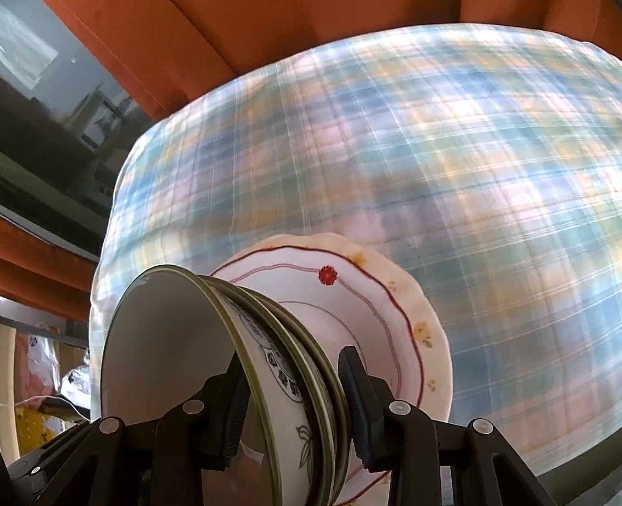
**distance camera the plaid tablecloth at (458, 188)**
Its depth is about 9.0 inches.

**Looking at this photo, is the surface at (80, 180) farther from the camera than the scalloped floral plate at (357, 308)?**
Yes

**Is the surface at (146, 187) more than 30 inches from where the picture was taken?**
No

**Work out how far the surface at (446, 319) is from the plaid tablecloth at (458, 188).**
It comes to 4.7 inches.

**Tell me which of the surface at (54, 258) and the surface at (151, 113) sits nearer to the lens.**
Closer: the surface at (151, 113)

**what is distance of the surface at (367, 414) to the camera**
2.9 inches.

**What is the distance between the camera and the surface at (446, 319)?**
It's about 7.4 inches away.

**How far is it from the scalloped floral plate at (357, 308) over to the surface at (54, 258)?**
That's roughly 38.5 inches.

